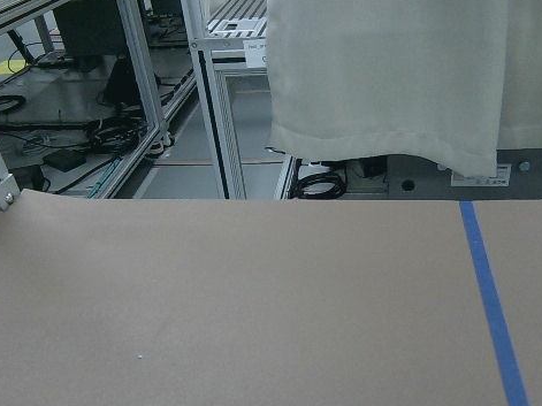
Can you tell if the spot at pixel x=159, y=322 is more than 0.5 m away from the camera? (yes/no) No.
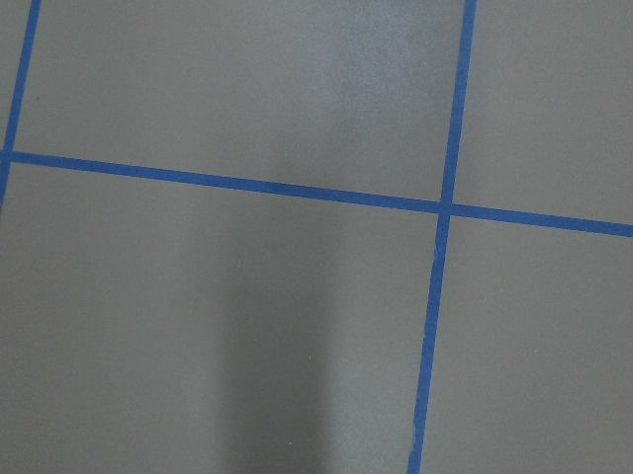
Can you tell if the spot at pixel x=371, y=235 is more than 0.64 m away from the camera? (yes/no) No.
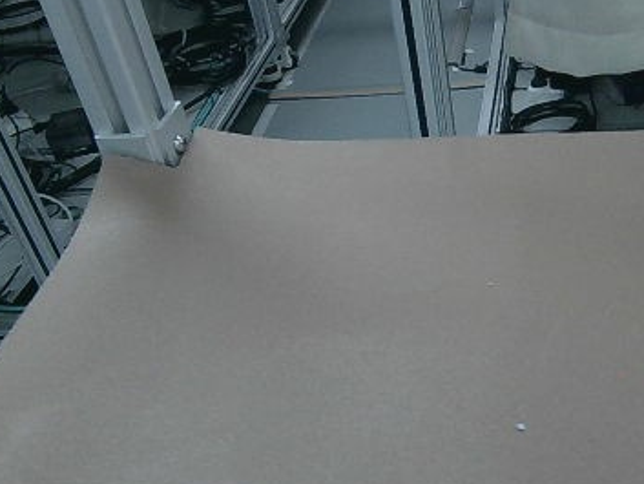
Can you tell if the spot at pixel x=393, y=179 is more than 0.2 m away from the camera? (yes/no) Yes.
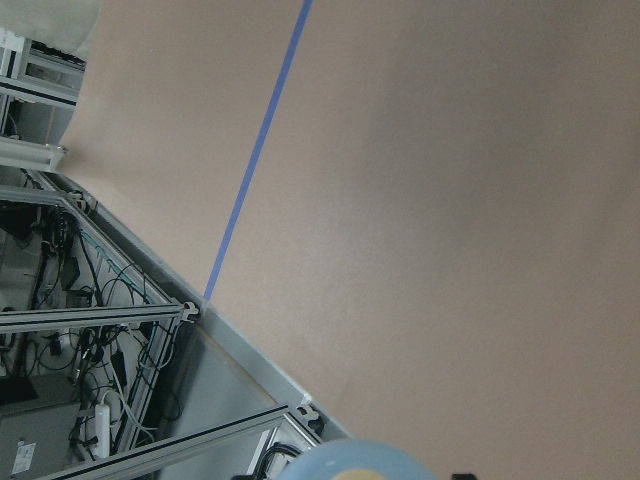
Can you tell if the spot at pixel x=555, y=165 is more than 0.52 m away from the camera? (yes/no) No.
